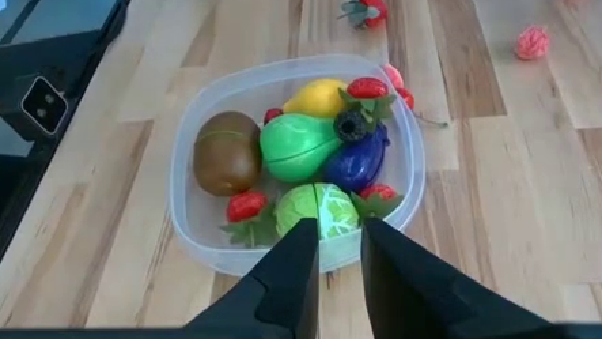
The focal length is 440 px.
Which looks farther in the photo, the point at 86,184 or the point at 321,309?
the point at 86,184

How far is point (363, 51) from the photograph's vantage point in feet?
1.384

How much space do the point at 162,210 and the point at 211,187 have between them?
6.8 centimetres

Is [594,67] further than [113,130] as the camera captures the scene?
No

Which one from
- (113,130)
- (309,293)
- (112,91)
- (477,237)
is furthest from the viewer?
(112,91)

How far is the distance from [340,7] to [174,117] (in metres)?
0.210

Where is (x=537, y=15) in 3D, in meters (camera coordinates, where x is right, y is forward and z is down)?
(0.220, 0.406, -0.143)

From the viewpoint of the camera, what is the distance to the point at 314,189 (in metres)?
0.270

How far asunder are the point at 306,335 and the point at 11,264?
0.358 metres

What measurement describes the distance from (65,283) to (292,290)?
319 mm

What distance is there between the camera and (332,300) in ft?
0.938

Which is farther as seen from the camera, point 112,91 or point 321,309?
point 112,91

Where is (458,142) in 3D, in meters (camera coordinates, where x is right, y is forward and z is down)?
(0.121, 0.338, -0.021)

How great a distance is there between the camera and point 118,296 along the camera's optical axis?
314 millimetres

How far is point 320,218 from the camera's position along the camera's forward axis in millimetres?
256

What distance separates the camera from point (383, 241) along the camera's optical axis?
0.090m

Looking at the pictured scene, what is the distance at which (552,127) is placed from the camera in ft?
1.085

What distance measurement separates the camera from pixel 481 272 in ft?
0.908

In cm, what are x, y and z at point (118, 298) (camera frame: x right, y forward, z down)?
(-12.8, 31.4, 9.1)

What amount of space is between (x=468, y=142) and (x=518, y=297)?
12.1 cm

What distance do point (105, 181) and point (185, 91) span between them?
0.376 ft

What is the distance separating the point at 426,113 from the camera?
36.1 centimetres

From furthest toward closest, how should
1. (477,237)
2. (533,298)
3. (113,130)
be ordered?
(113,130), (477,237), (533,298)
